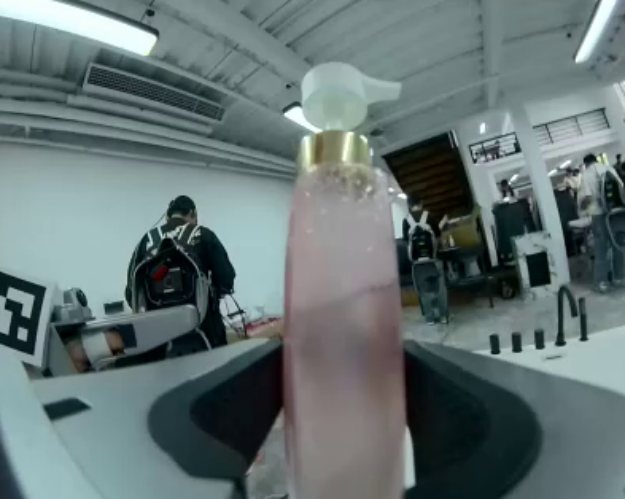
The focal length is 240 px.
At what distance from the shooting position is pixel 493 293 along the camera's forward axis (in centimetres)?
291.3

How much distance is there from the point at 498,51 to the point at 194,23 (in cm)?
272.8

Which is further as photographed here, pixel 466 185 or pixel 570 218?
pixel 466 185

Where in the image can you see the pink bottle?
[344,355]

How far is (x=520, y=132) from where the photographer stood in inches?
95.55

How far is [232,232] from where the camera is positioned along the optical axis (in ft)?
9.988

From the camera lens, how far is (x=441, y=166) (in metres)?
4.107

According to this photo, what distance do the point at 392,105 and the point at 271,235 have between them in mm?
2504

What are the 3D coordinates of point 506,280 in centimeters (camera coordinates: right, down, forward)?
(270.7, 50.7, 276.2)

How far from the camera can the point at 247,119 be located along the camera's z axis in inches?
103.49

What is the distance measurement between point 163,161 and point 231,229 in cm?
114.8

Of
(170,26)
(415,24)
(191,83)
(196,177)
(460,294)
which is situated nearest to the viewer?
(170,26)

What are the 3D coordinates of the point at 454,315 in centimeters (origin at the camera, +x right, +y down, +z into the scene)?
(184.6, 92.0, 283.6)

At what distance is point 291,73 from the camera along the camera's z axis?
177.3cm

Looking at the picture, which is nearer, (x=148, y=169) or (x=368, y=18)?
(x=368, y=18)

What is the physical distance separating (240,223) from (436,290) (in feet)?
8.543

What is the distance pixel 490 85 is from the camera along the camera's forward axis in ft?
6.736

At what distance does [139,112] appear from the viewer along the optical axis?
5.613 ft
